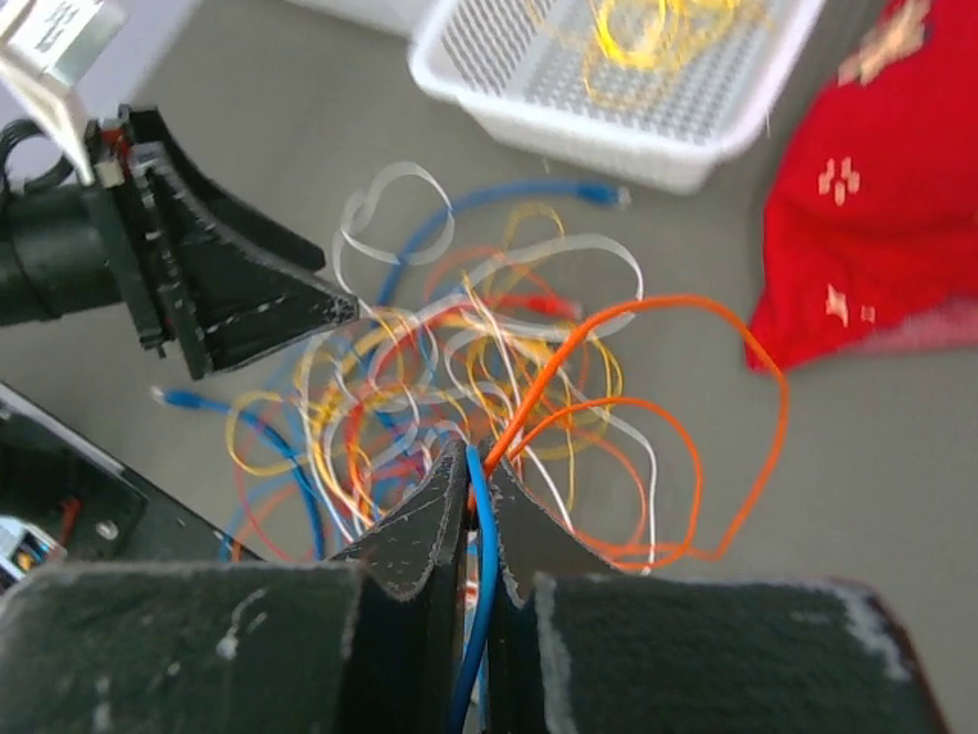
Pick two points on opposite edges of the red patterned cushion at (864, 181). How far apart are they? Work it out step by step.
Actual span: about 21.2 cm
Edge pixels: (864, 38), (864, 349)
Span in pixels = 349 - 38 = 311 px
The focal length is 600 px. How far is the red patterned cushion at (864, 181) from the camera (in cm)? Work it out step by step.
Distance = focal length * actual span / span in pixels = 600 * 21.2 / 311 = 40.9 cm
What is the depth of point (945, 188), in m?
0.36
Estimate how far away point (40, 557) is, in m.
0.53
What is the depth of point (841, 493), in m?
0.39
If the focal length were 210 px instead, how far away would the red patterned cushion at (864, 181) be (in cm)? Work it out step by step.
Distance = focal length * actual span / span in pixels = 210 * 21.2 / 311 = 14.3 cm
